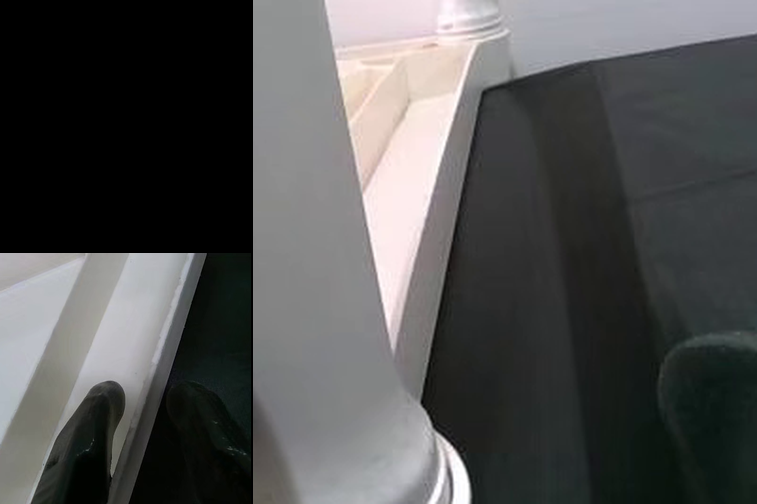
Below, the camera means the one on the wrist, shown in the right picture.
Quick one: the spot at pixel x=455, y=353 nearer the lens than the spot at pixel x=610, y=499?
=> No
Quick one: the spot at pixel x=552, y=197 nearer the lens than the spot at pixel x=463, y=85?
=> Yes
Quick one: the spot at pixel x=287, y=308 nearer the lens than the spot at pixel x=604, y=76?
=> Yes
